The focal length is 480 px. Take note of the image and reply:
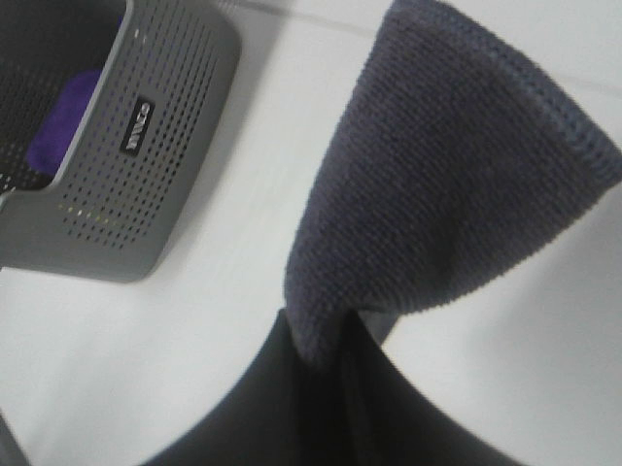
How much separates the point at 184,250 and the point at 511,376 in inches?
13.33

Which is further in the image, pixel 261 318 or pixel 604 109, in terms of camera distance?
pixel 261 318

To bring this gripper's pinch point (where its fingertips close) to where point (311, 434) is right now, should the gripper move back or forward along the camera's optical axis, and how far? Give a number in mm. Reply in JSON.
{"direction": "back", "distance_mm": 22}

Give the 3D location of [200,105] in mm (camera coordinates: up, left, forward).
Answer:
(119, 119, 523)

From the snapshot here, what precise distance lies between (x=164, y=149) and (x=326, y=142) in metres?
0.166

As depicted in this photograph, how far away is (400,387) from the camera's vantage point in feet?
0.268

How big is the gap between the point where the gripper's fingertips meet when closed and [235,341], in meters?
0.360

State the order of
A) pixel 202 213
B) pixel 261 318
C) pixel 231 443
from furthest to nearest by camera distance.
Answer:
pixel 202 213, pixel 261 318, pixel 231 443

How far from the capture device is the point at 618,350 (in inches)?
12.72

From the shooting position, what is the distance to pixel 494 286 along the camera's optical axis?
36.7 cm

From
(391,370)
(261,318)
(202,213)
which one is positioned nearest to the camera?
(391,370)

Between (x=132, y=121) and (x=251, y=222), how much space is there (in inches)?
5.77

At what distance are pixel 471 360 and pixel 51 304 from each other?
0.493 m

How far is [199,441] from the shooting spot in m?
0.067

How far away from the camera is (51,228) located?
434mm

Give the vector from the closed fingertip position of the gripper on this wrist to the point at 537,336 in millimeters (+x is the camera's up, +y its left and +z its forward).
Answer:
(-54, -160, 226)

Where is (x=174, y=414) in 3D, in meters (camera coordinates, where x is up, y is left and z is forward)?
(-0.191, 0.132, 0.473)

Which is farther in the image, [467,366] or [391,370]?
[467,366]

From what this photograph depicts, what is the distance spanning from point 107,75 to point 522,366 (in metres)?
0.402

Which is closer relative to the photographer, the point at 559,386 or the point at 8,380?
the point at 559,386

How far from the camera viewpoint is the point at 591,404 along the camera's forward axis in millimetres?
323

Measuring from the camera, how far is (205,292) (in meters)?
0.495

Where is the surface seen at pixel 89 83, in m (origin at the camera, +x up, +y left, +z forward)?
(0.171, 0.283, 0.628)

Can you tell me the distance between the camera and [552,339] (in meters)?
0.342

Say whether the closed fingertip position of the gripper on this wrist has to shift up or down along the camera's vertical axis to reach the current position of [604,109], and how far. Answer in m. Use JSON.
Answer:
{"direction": "up", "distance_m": 0.111}

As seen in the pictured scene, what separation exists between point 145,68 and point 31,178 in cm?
31.8

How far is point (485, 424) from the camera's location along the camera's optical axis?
34.7 centimetres
